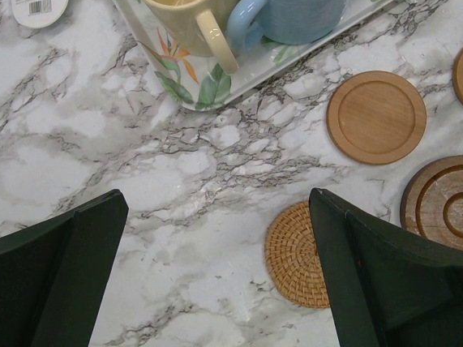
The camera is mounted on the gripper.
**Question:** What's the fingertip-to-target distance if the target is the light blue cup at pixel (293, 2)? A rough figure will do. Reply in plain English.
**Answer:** Measured from the fingertips, the light blue cup at pixel (293, 2) is 18 centimetres away.

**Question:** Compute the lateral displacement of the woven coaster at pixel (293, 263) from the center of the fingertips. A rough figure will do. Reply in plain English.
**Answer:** The lateral shift required before the jaws line up with the woven coaster is 6 centimetres right.

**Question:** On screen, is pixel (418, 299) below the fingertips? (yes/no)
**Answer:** Yes.

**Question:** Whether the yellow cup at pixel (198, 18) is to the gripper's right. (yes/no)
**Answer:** no

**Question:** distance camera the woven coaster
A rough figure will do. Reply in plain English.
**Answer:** The camera's distance to the woven coaster comes out to 30 centimetres.

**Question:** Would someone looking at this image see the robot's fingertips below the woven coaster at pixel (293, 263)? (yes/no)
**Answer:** No.

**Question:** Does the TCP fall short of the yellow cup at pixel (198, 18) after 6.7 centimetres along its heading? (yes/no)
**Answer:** yes

